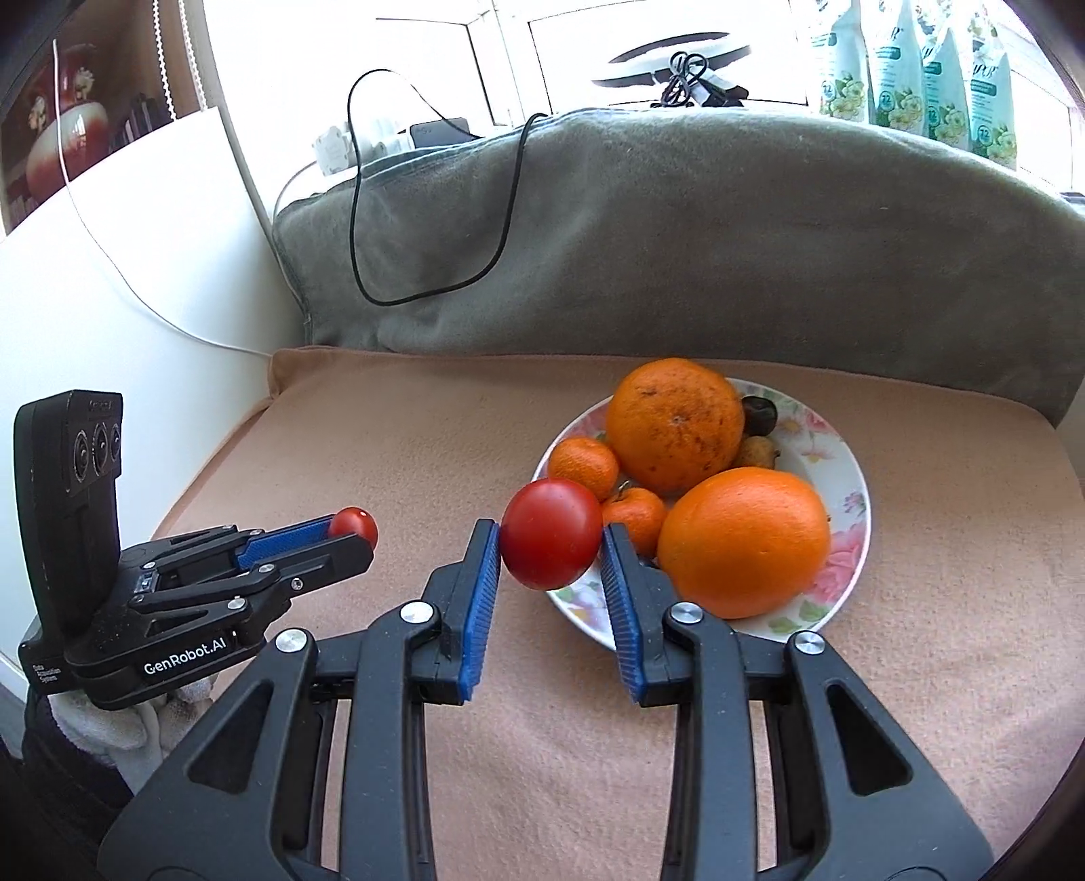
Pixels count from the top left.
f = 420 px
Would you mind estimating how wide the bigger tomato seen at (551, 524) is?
2.9 centimeters
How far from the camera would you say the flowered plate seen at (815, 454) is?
20.0 centimeters
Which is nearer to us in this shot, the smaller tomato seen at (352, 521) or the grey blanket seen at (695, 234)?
the smaller tomato
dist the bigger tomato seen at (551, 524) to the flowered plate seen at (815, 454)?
17.5 centimeters
